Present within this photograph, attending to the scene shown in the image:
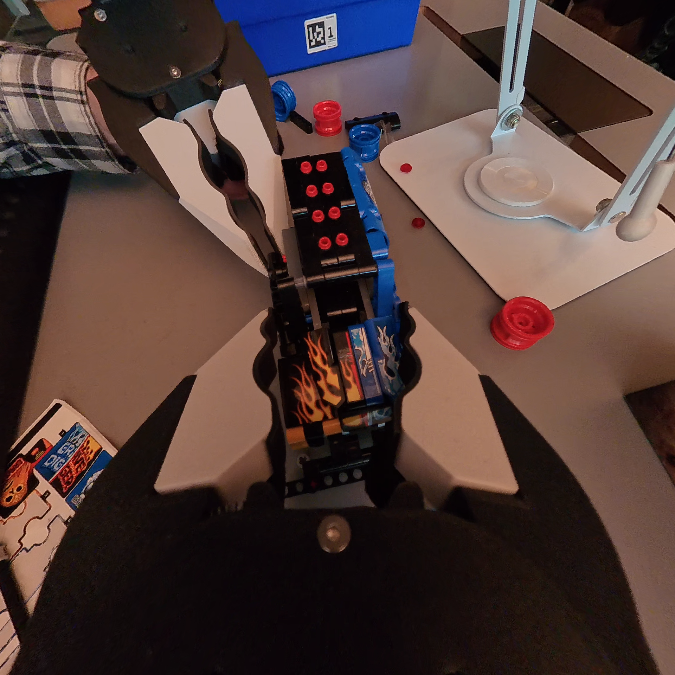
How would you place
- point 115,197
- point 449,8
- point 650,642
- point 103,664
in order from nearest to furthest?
point 103,664 < point 650,642 < point 115,197 < point 449,8

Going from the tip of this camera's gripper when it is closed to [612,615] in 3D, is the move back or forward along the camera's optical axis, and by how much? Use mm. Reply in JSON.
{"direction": "back", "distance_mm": 109}

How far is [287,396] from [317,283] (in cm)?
5.3

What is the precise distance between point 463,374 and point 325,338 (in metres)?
0.06

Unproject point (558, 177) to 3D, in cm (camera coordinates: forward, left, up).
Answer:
(25.7, -20.1, 14.6)

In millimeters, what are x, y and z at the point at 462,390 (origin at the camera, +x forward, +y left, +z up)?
(85, -37, -16)

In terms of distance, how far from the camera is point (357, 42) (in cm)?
37.1

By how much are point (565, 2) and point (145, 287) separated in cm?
281.4

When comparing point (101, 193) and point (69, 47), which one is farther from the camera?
point (69, 47)

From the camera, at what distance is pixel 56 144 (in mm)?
236

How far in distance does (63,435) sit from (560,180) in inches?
17.10

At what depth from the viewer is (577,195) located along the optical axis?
0.804 ft

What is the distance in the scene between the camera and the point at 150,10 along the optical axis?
0.15 meters

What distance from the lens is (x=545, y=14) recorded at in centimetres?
41.6

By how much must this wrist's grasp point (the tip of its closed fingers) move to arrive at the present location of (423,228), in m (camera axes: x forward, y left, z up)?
(0.094, -0.074, 0.080)

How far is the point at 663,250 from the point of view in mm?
218

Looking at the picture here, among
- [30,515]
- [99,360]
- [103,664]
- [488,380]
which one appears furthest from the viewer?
[99,360]

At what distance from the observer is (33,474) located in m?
0.17

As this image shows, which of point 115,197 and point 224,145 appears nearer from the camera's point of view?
point 224,145

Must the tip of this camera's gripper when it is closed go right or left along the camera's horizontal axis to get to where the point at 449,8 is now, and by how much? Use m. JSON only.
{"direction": "right", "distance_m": 0.174}

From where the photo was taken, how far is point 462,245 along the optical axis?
23.2 cm

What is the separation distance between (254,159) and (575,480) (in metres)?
0.20

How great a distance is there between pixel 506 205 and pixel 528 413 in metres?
0.17

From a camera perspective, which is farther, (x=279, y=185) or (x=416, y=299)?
(x=416, y=299)

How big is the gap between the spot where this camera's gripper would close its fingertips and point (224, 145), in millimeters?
118

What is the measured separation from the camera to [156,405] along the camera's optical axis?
0.619ft

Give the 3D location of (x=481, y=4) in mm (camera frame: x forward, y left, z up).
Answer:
(443, -225, 521)
